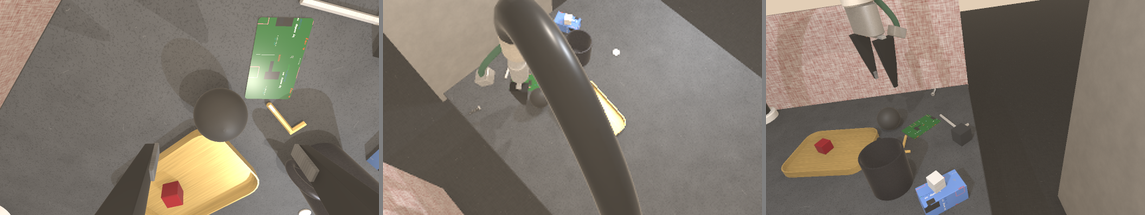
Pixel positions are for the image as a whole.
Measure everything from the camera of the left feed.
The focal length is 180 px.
- depth from camera for the point at 13,57
Round it. Spell it out.
- Sixty-seven centimetres.
- Checking: how far is the tray near 201,176 from my camera right now? Round it. Spell it out.
- Twenty-seven centimetres.
- Which one is more distant from the lens: the card near 277,57 or the ball near 220,114?
- The card.
- Which is further into the scene, the coin near 305,212 or the point at 48,120?
- The coin near 305,212.
- Is the gap between the camera and the hex key near 341,11 smaller than 7.9 centimetres? True or false?
- False.
- What's the distance to the cube near 172,194 from the camera position? Round it. Spell it out.
- Twenty-six centimetres.
